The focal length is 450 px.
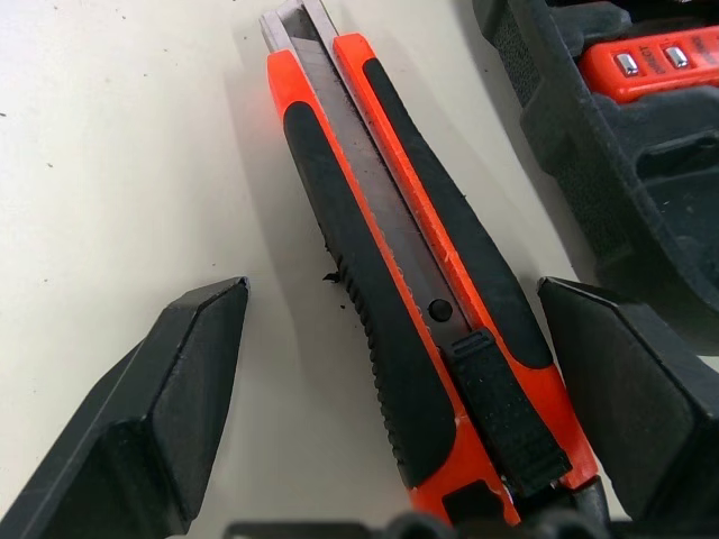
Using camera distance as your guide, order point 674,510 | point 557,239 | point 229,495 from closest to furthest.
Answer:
point 674,510, point 229,495, point 557,239

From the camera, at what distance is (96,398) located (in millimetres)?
62

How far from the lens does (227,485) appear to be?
8.8 centimetres

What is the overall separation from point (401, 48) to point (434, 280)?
0.078m

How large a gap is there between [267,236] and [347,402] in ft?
0.142

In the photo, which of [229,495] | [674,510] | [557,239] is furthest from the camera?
[557,239]

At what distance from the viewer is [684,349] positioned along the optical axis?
0.214 feet

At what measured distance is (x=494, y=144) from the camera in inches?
4.80

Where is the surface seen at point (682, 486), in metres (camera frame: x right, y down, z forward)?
(0.045, 0.030, 0.061)

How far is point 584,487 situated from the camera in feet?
0.249

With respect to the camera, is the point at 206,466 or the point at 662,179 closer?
the point at 206,466

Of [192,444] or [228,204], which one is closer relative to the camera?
[192,444]

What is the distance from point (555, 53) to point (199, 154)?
89 mm

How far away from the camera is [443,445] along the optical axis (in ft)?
0.245

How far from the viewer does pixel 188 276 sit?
10.2 centimetres

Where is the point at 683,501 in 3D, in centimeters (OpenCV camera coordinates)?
(4.5, 3.2, 6.1)

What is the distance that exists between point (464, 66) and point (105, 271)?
4.42 inches

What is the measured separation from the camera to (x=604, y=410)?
0.247ft

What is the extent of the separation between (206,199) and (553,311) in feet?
0.277

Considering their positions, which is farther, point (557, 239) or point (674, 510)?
point (557, 239)

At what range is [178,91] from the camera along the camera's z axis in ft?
0.389

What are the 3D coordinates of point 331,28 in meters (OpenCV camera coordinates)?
(-0.007, -0.064, 0.116)

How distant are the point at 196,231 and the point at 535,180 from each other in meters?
0.089
